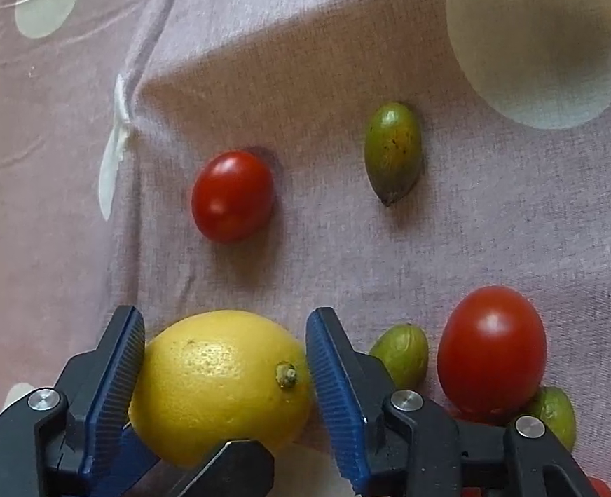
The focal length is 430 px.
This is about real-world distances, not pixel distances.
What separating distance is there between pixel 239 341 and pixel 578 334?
97mm

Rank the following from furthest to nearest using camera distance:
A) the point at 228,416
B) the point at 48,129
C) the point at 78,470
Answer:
the point at 48,129, the point at 228,416, the point at 78,470

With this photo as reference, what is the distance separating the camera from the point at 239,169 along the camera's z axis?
14.4 centimetres

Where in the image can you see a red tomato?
(232, 195)

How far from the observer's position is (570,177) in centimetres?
11.0

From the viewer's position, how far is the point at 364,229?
0.14 metres

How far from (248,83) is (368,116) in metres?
0.04

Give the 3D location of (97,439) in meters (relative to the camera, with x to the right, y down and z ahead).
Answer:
(-0.038, 0.038, 0.070)

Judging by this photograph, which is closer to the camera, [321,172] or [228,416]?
[228,416]

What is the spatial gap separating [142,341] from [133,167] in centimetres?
7.5

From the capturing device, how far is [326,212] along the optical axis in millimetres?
147

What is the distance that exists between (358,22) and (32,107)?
0.24 meters

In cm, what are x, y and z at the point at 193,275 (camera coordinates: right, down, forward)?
(-4.1, 1.1, 15.8)

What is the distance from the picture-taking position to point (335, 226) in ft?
0.47

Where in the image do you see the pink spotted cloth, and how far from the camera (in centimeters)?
(370, 9), 12.0 centimeters

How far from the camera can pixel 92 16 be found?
23.4 centimetres

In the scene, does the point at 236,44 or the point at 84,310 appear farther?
the point at 84,310

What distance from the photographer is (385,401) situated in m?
0.09

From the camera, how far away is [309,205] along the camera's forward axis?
0.15m

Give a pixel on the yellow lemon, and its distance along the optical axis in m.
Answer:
(223, 383), 0.110 m
